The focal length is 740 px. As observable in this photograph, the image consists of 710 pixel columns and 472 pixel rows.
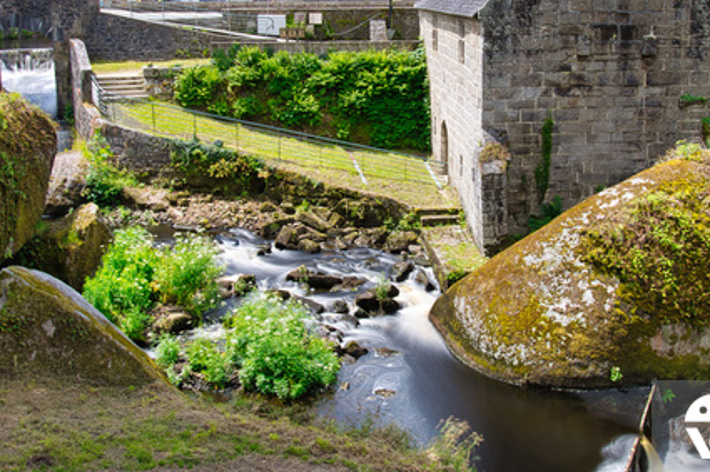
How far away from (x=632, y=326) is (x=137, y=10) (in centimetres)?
2986

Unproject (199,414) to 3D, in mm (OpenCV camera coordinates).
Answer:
(-1605, 1845, 7889)

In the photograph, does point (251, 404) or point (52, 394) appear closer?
point (52, 394)

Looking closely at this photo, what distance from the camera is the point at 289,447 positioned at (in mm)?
7314

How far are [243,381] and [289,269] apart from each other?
5120mm

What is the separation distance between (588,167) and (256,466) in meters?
9.63

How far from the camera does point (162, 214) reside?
1822cm

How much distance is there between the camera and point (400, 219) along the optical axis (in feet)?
54.9

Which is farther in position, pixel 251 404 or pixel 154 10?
pixel 154 10

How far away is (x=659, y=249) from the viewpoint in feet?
32.4

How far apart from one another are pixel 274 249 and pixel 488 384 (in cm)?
702

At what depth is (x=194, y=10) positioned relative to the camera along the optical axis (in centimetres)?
3342

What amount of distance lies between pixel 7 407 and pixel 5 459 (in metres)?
1.12

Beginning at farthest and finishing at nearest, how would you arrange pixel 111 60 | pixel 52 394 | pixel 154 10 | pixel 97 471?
pixel 154 10, pixel 111 60, pixel 52 394, pixel 97 471

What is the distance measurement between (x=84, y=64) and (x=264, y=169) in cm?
941

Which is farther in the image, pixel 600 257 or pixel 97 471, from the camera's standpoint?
pixel 600 257

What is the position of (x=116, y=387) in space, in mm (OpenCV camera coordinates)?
(-2589, 1640, 8280)

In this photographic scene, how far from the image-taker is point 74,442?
21.9ft

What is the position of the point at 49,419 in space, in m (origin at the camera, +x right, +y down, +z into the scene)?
(-2.83, 1.69, 7.11)

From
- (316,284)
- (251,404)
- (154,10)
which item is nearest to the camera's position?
(251,404)

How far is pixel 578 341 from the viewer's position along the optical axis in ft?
32.8

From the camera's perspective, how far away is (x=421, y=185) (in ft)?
59.8

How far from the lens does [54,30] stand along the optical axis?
2745cm
